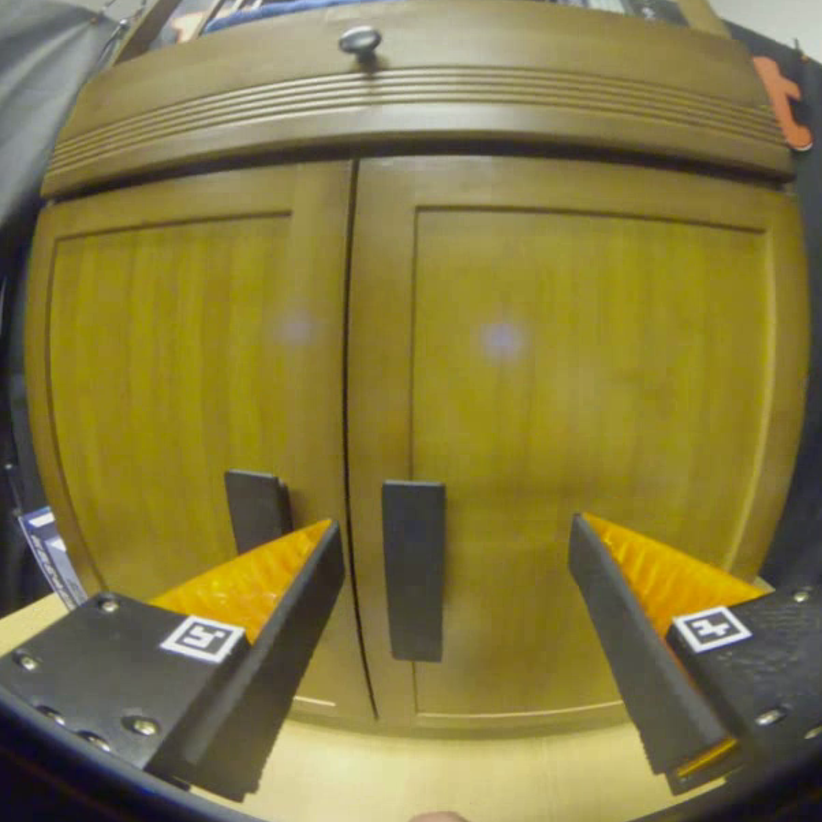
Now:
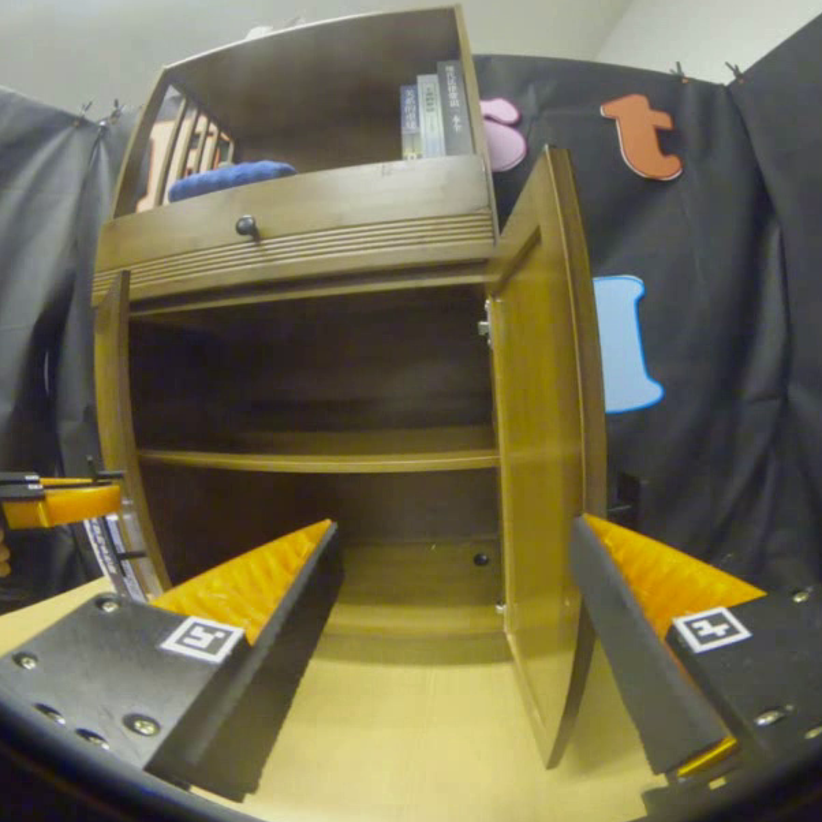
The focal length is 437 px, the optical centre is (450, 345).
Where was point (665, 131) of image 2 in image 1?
[795, 101]
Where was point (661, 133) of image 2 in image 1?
[792, 102]
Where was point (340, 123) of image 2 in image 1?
hidden
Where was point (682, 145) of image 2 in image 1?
[810, 119]
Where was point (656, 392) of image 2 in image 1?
hidden
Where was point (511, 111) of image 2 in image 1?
hidden
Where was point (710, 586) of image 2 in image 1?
on the gripper
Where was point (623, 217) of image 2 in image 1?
hidden
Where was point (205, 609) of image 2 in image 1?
on the gripper
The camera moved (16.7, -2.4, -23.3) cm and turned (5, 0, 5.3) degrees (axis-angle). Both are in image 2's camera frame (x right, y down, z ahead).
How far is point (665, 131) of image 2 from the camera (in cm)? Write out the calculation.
In image 1: (795, 101)
Lens distortion: too large to triangulate
Estimated depth ≈ 87.2 cm
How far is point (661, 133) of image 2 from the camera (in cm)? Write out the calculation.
In image 1: (792, 102)
Lens distortion: too large to triangulate
Estimated depth ≈ 87.1 cm
